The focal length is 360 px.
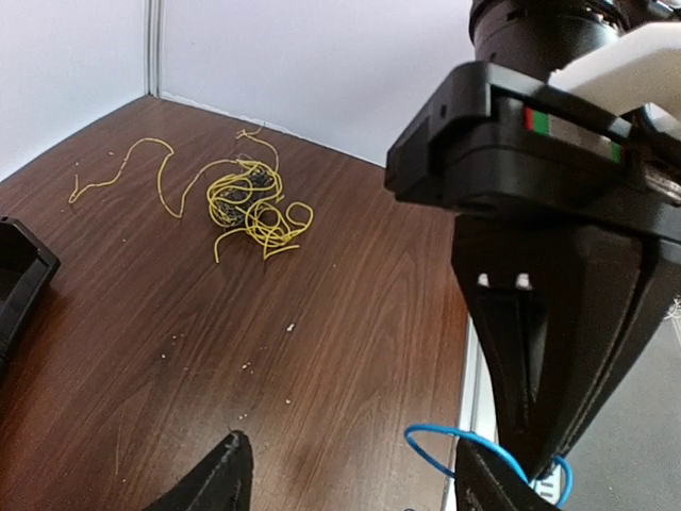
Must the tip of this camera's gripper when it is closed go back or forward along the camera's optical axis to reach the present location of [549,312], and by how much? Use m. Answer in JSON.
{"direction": "back", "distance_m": 0.020}

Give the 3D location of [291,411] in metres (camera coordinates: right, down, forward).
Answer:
(-0.050, 0.123, 0.283)

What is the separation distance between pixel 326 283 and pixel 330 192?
0.175 m

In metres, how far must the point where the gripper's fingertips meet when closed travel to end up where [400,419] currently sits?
0.228

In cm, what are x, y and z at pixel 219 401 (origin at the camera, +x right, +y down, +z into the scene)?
(-10.9, 11.4, 27.3)

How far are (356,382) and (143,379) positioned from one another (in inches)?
7.58

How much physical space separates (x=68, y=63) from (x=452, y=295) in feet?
2.385

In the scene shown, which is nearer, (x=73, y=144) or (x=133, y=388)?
(x=133, y=388)

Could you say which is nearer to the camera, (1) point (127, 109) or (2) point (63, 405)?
(2) point (63, 405)

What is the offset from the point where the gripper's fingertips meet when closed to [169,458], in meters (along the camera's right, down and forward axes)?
(-0.141, 0.096, 0.135)

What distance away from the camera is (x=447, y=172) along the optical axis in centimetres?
7.2

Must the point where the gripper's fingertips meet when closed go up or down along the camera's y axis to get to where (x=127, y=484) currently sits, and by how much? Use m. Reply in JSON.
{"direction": "down", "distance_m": 0.113}

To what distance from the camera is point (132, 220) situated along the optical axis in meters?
0.381

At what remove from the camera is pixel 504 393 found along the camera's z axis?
10.0cm

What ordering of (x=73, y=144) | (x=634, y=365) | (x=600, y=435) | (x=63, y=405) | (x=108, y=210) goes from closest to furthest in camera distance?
(x=63, y=405) < (x=600, y=435) < (x=108, y=210) < (x=634, y=365) < (x=73, y=144)

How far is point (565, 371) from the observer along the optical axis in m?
0.071

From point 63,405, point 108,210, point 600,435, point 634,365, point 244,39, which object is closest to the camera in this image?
point 63,405

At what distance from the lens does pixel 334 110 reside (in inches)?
23.41

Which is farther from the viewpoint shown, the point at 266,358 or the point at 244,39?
the point at 244,39

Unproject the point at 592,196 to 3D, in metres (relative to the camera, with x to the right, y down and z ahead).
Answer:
(0.049, -0.014, 0.060)

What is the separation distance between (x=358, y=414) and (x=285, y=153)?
0.422 metres

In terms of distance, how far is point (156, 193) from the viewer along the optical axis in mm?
425

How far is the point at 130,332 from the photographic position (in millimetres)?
290

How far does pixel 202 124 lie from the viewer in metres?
0.574

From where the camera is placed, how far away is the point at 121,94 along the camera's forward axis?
23.10 inches

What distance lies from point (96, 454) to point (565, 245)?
0.322m

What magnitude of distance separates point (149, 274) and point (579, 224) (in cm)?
37.9
